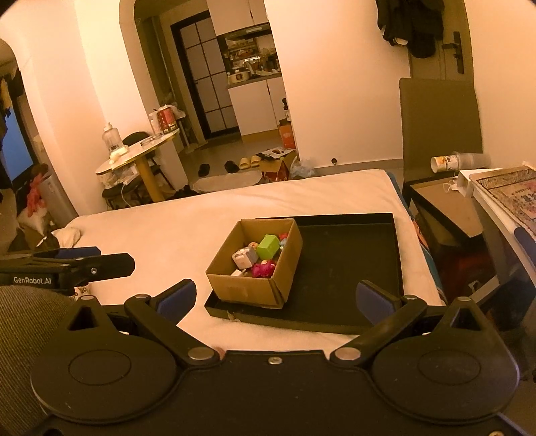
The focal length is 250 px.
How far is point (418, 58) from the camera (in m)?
1.146
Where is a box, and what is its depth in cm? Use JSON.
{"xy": [248, 288], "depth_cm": 48.5}
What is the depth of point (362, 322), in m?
0.448
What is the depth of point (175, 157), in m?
2.139
